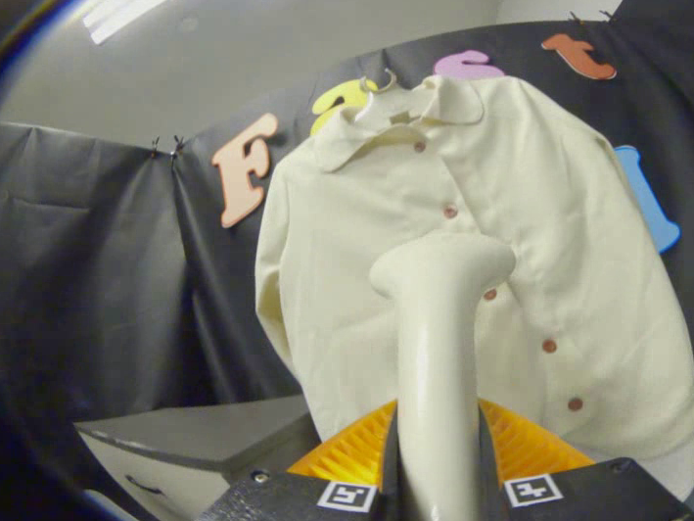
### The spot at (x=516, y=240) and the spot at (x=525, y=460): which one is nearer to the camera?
the spot at (x=525, y=460)

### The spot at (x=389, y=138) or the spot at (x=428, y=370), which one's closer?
the spot at (x=428, y=370)

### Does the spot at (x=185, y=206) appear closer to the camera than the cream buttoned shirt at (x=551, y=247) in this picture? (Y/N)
N

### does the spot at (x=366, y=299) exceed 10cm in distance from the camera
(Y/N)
Y

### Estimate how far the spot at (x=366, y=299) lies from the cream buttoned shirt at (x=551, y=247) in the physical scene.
19.5cm

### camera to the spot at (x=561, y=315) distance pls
24.4cm

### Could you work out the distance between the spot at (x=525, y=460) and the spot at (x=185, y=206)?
111.1cm

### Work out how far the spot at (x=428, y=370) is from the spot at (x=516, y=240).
22.2cm

